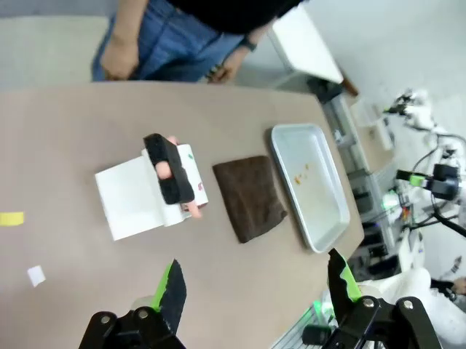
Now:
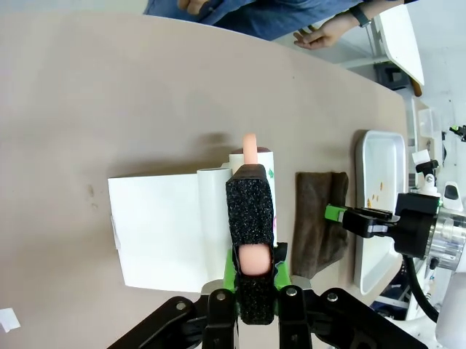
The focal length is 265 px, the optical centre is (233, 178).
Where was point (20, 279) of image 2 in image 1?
[46, 242]
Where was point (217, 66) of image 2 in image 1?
[147, 104]
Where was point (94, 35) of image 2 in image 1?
[73, 98]
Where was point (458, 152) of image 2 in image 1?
[408, 132]
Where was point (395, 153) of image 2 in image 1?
[315, 140]
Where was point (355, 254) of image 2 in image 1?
[296, 221]
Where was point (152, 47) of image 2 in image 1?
[107, 100]
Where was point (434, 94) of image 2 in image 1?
[370, 89]
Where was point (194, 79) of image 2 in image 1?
[134, 114]
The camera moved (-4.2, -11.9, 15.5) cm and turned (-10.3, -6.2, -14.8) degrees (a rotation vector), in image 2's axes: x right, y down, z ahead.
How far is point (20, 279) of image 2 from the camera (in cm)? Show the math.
Match in image 1: (46, 242)
Lens distortion: too large to triangulate
Depth ~ 16.3 cm
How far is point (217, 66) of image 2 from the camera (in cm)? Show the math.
Match in image 1: (147, 104)
Lens distortion: too large to triangulate
Depth ~ 28.1 cm
